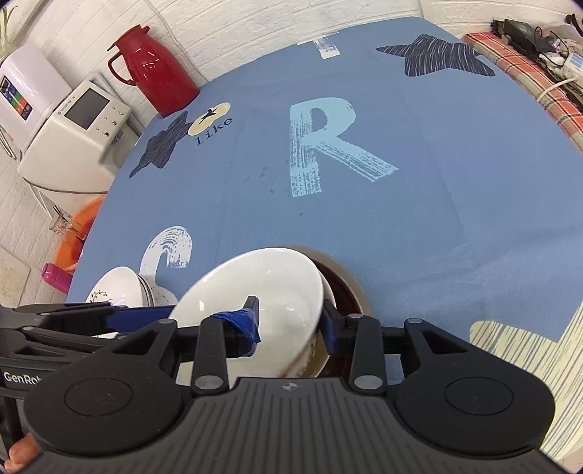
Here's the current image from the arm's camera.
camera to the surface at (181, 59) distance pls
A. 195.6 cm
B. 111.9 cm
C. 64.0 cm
C

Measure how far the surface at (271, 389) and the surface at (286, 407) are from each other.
0.7 cm

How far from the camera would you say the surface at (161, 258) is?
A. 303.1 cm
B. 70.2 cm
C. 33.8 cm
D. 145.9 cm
C

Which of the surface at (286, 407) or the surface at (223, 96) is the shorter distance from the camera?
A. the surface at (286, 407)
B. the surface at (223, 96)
A

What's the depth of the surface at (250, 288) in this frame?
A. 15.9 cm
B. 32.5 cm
A

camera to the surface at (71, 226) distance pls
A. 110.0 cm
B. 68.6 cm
B

